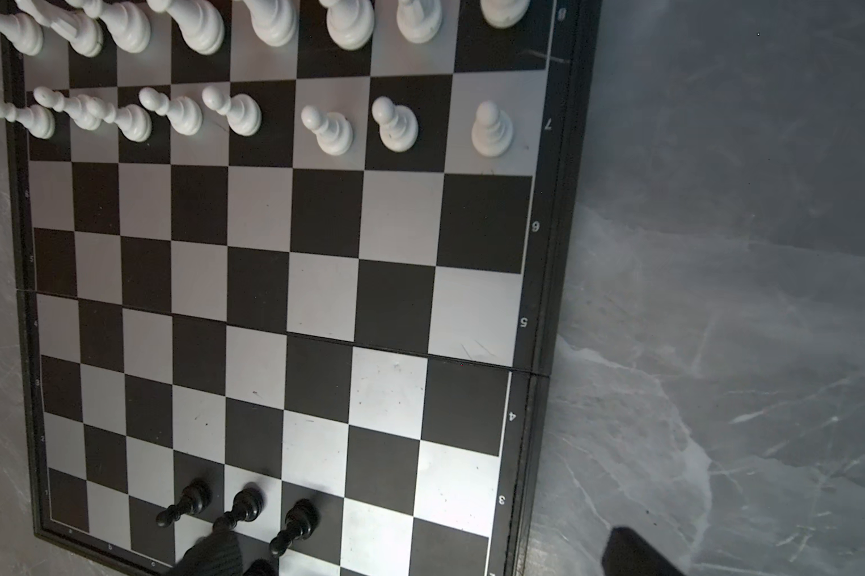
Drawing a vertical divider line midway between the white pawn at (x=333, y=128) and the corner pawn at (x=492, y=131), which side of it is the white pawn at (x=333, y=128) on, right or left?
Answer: left
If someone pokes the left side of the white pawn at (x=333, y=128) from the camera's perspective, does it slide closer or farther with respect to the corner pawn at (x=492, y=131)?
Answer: closer
